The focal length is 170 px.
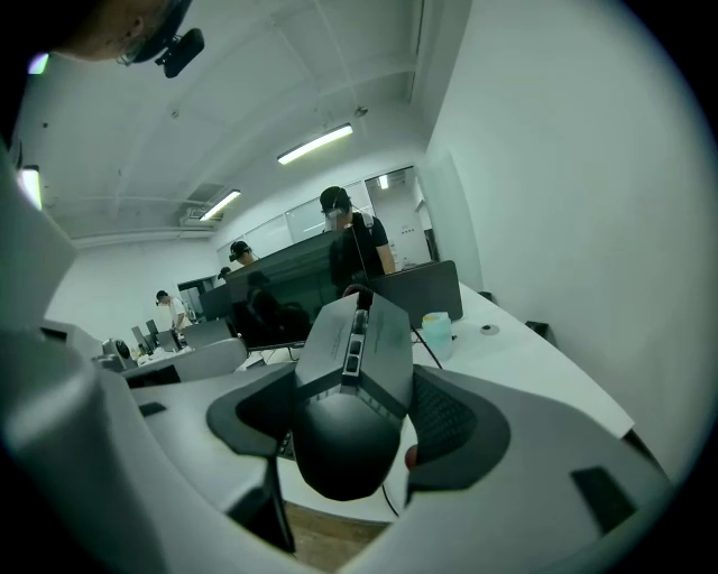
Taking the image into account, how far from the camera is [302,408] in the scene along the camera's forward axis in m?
0.082

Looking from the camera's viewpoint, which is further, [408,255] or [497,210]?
[408,255]

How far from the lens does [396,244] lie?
122.58 inches

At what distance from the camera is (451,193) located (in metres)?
1.958

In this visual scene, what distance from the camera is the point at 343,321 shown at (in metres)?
0.114

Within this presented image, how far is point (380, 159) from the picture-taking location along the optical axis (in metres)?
2.465

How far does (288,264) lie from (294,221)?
2.863 meters

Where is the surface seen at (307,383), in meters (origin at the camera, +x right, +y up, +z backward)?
(-0.029, -0.056, -0.085)

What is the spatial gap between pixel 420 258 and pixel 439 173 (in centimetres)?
153.8

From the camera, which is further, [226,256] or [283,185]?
[226,256]

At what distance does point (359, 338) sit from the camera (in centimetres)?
10.4

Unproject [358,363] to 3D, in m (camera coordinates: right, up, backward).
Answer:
(-0.001, -0.047, -0.094)

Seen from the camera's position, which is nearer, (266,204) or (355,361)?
(355,361)

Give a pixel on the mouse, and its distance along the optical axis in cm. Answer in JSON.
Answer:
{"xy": [348, 415], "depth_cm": 7.7}

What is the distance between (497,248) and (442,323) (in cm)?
154.2

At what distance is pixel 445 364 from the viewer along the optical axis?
16.74 inches

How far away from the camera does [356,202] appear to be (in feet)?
8.959

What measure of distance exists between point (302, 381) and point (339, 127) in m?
2.704
